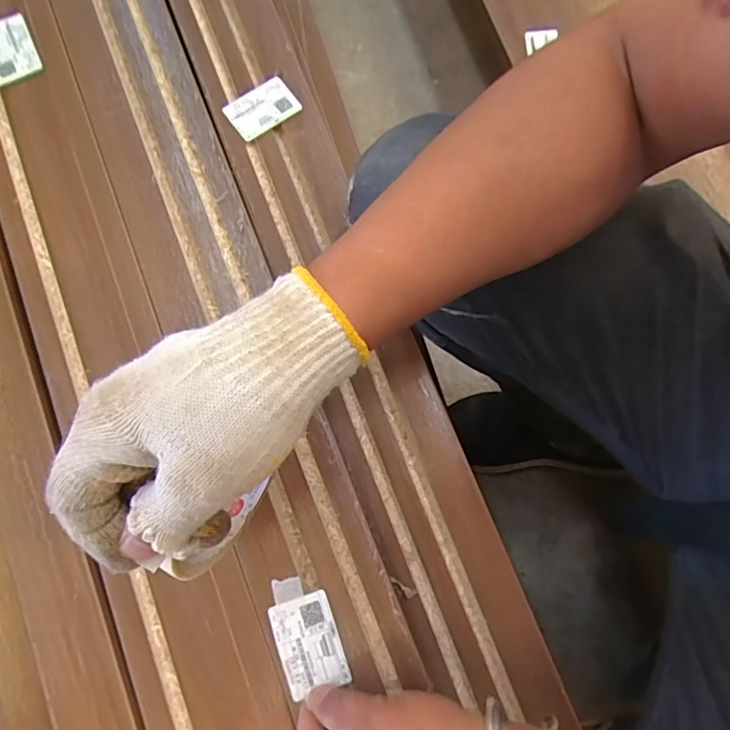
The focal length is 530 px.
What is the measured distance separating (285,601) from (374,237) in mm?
254

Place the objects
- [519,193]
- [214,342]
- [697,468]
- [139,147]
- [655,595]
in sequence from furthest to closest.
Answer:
[655,595], [139,147], [697,468], [519,193], [214,342]

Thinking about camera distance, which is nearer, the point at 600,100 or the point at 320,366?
the point at 320,366

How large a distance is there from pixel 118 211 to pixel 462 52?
24.19 inches

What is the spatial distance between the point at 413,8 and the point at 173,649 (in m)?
0.910

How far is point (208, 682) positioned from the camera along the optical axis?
34.9 cm

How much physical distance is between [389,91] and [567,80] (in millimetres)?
610

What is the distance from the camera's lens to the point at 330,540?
365 millimetres

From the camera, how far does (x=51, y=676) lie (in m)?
0.348

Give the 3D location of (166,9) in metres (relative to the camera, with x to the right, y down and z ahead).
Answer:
(-0.175, -0.314, 0.463)

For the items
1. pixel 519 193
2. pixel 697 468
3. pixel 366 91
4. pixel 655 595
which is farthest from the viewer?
pixel 366 91

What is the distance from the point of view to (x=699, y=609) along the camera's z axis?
0.367 meters

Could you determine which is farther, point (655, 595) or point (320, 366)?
point (655, 595)

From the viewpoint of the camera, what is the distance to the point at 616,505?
2.170 feet

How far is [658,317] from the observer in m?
0.350

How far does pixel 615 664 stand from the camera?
2.046 ft

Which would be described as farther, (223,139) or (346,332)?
(223,139)

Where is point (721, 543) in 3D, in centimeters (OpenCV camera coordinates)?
(24.5, 12.2, 36.0)

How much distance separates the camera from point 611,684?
2.039 ft

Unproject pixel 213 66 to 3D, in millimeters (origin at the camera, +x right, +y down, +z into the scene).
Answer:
(-135, -267, 470)

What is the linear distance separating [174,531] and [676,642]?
1.156ft

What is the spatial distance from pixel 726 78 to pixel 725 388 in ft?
0.660

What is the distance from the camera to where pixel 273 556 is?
1.175ft
